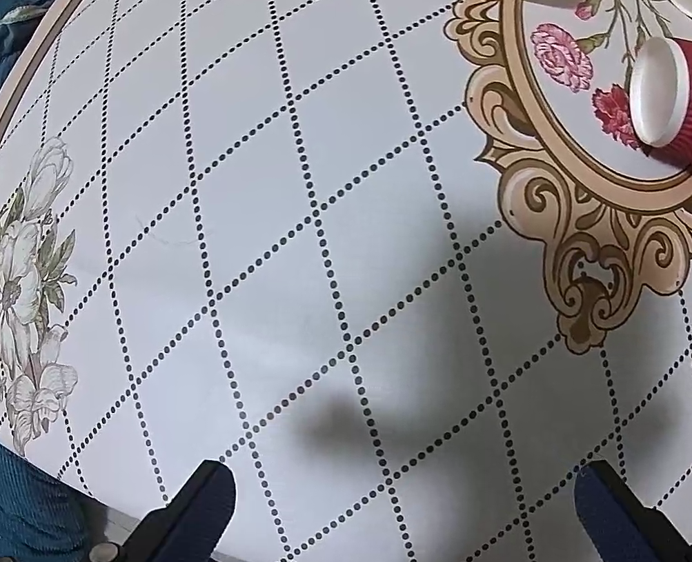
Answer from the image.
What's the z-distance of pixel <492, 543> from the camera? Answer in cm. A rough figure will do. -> 17 centimeters
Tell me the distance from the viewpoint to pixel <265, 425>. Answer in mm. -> 186 millimeters
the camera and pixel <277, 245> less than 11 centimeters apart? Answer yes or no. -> no
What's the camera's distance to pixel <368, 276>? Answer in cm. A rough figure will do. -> 19 centimeters
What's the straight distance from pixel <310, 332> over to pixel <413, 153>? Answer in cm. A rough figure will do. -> 10 centimeters
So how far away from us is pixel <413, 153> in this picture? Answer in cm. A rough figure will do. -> 20 centimeters
